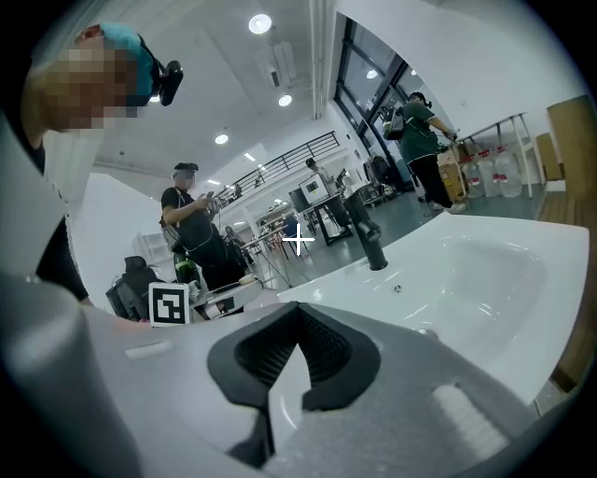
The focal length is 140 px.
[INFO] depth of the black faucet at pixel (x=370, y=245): 0.28 meters
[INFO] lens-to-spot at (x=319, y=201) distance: 2.31 meters
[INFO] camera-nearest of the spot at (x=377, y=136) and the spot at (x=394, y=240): the spot at (x=394, y=240)
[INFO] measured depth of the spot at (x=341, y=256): 1.70 meters
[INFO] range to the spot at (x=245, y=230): 6.35 meters
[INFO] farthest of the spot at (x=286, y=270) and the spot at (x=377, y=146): the spot at (x=377, y=146)
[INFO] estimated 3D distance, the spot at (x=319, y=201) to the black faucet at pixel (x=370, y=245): 2.12 meters
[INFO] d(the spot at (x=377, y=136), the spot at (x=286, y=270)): 4.34 meters
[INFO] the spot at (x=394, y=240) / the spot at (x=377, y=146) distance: 3.78 meters
